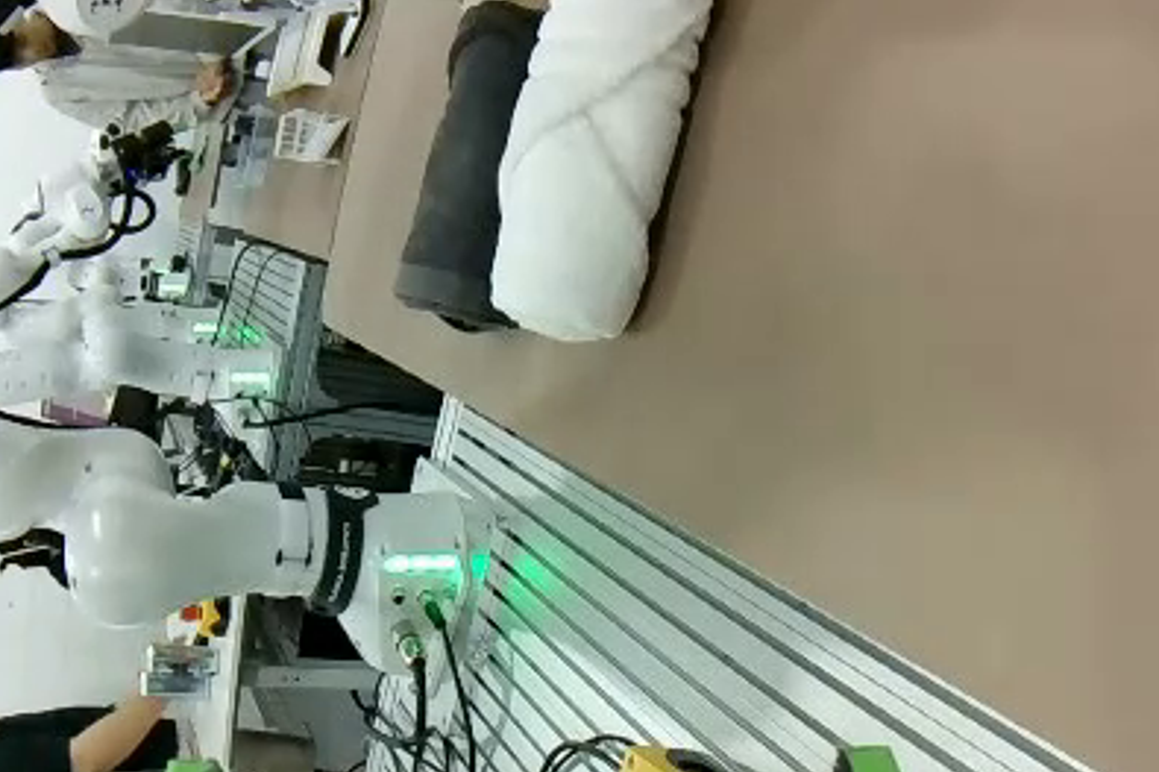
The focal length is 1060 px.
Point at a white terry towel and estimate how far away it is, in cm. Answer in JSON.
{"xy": [602, 101], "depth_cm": 50.3}
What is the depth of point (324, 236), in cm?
213.3
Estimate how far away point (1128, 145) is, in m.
0.298
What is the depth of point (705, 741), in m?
0.718
